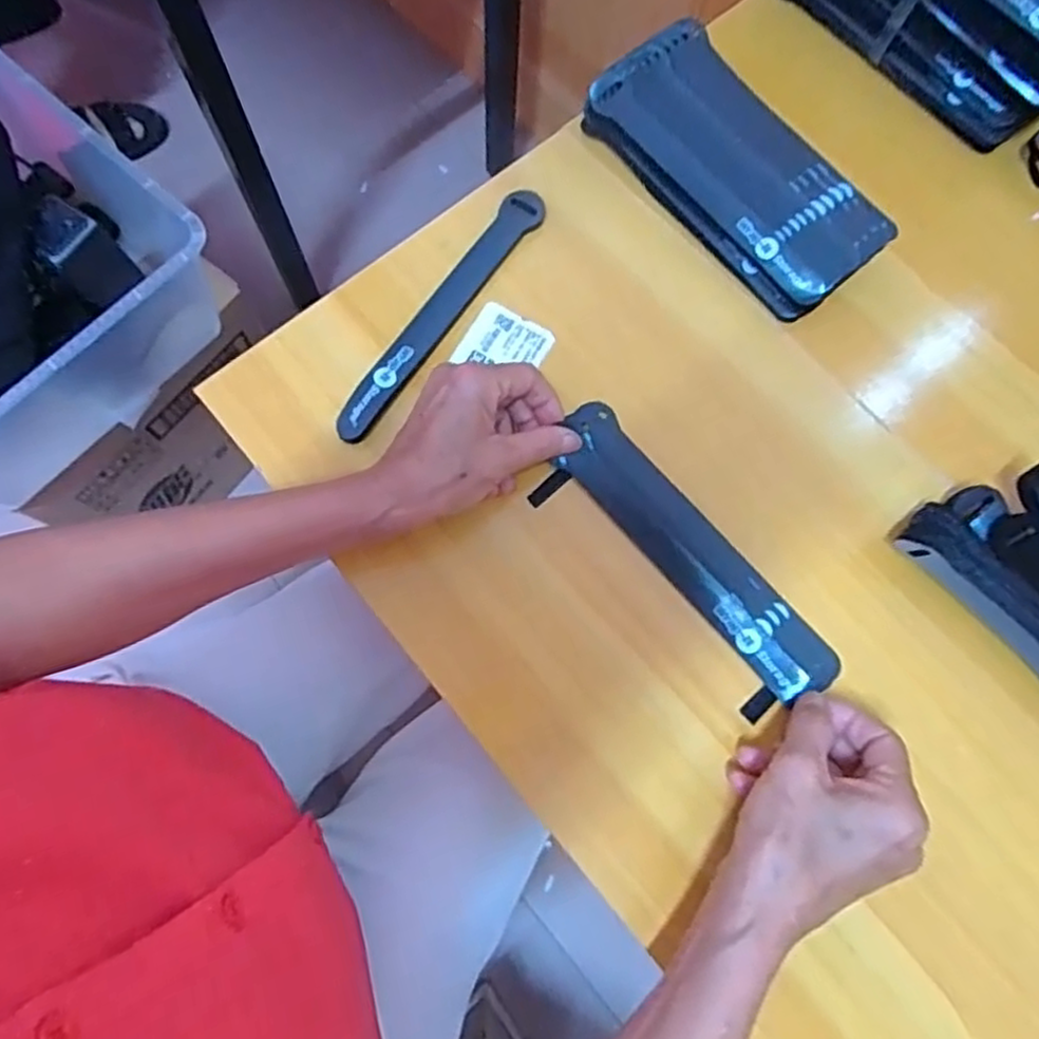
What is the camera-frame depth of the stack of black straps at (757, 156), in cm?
47.4
